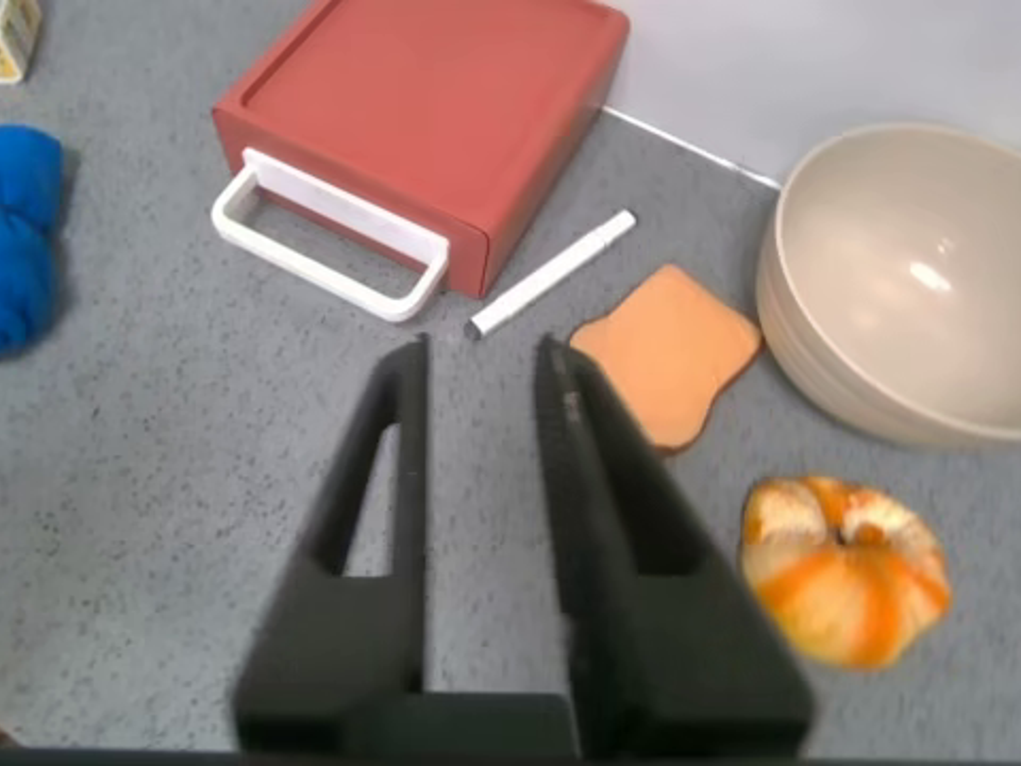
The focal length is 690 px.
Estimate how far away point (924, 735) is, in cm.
35.9
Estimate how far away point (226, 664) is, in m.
0.37
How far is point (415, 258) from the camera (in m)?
0.44
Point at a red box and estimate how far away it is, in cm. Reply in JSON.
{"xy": [422, 98], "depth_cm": 44.0}
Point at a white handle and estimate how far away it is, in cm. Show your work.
Location: (271, 173)
Edge pixels: (309, 279), (351, 193)
Size in pixels = sqrt((351 - 309)^2 + (279 - 193)^2) = 96 px
True size: about 6.0 cm
Distance from the camera = focal length * true size / size in pixels = 690 * 6.0 / 96 = 43.1 cm
